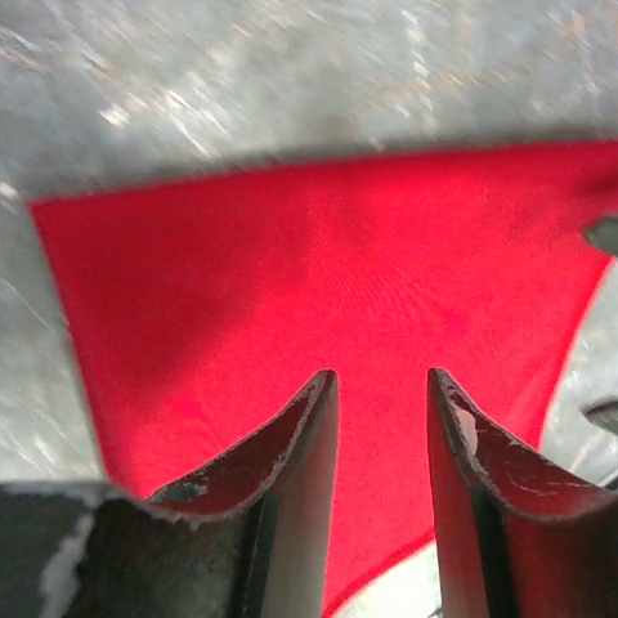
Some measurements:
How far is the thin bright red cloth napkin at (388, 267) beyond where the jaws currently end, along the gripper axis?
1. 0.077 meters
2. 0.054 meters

2

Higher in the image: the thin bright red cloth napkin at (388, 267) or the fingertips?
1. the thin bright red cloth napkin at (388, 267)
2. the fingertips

1

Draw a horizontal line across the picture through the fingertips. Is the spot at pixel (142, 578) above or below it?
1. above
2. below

2

